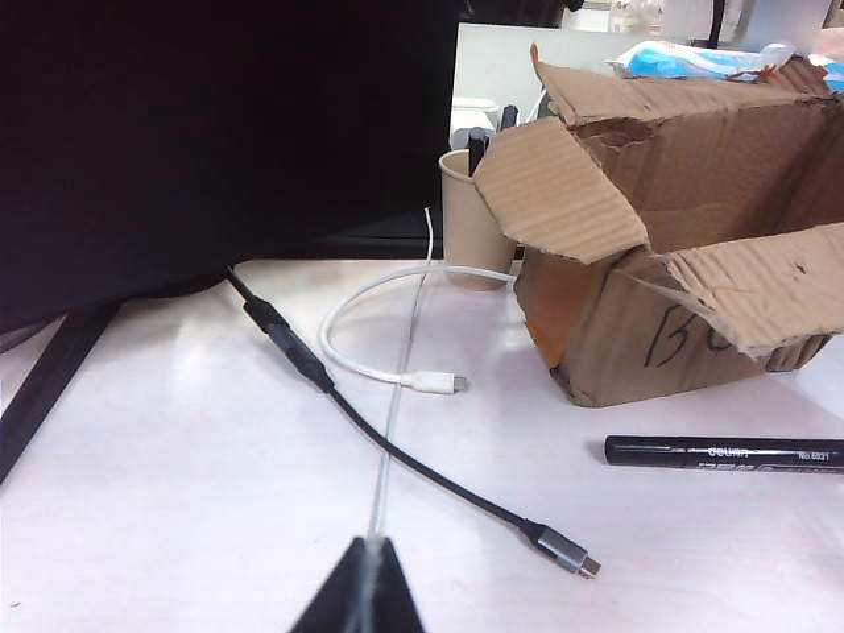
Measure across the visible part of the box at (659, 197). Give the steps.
Real span ≈ 19.4 cm
Edges: (659, 78), (659, 394)
Span in pixels = 394 − 78 = 316 px
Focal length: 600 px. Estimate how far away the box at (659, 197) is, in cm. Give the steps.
Depth = focal length × real span ÷ span in pixels = 600 × 19.4 ÷ 316 = 36.8 cm
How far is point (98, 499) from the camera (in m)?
0.281
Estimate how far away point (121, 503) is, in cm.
28.0
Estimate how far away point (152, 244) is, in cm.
33.5
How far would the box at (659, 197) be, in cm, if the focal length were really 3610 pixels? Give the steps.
Depth = focal length × real span ÷ span in pixels = 3610 × 19.4 ÷ 316 = 221.6 cm
